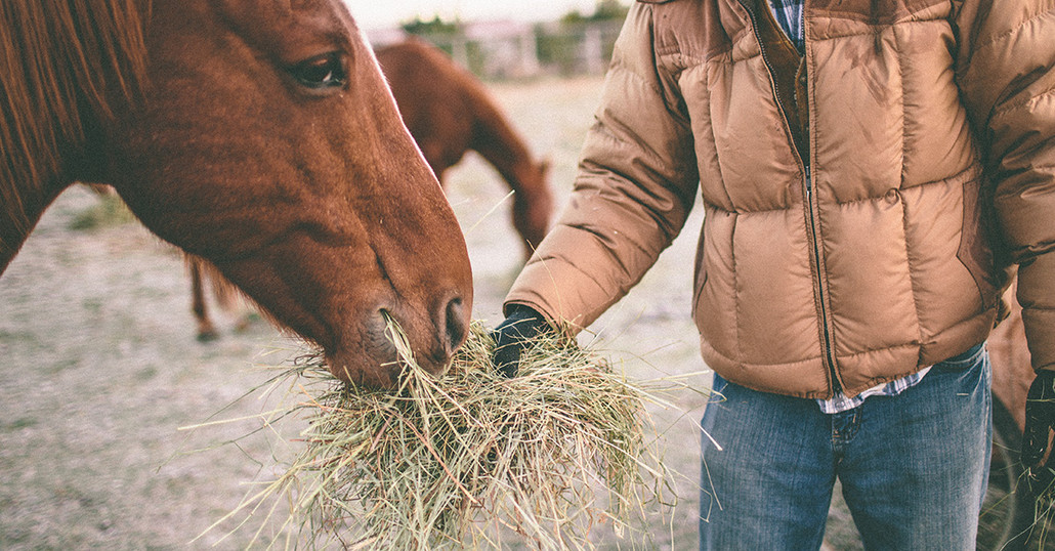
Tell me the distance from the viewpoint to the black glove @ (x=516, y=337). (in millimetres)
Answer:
about 970 mm
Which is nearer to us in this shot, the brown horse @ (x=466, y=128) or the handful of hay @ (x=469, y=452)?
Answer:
the handful of hay
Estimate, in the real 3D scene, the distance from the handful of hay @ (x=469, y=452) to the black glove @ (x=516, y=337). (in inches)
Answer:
about 7.0 in
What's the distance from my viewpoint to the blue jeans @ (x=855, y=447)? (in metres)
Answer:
about 0.940 m
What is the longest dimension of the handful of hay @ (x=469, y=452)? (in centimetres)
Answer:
about 50.8 cm
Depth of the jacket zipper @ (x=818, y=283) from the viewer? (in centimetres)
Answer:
about 92.4 cm
